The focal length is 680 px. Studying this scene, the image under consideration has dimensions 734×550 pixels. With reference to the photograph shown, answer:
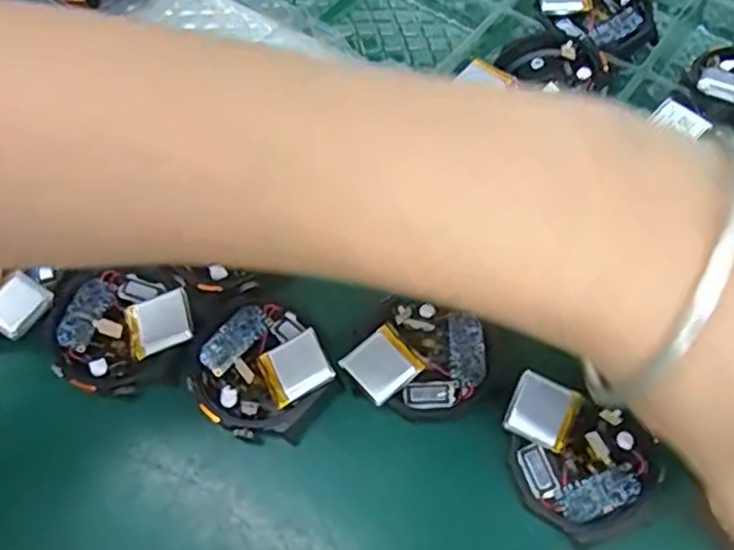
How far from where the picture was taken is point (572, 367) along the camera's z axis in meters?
0.241

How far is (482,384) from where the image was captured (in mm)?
238

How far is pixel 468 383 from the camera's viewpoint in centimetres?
23.8

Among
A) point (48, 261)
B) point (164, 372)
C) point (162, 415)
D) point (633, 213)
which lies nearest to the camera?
point (633, 213)

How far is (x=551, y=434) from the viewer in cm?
22.6

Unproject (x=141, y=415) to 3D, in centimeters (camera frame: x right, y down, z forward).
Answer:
(-11.0, 6.9, 33.6)

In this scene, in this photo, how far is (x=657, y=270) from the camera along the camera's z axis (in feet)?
0.402

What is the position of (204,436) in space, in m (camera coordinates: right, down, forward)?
(-0.082, 0.082, 0.347)

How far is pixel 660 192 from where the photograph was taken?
4.98 inches

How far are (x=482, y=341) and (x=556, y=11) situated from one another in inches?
6.55

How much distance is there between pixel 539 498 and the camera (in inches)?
8.80

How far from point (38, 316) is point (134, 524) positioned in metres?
0.143

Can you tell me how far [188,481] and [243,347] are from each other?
134mm

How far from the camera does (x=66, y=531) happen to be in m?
0.339

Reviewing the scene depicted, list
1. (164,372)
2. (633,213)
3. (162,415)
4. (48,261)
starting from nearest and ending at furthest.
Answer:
(633,213) → (48,261) → (164,372) → (162,415)

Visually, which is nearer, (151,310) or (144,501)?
(151,310)

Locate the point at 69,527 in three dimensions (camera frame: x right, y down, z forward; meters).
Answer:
(-0.146, 0.124, 0.339)

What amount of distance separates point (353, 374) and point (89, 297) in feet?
0.346

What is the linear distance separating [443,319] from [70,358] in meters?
0.137

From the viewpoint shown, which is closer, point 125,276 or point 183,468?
point 125,276

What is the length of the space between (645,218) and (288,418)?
0.494 feet

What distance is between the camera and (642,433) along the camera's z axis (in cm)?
23.0

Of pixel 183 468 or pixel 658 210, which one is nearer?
pixel 658 210
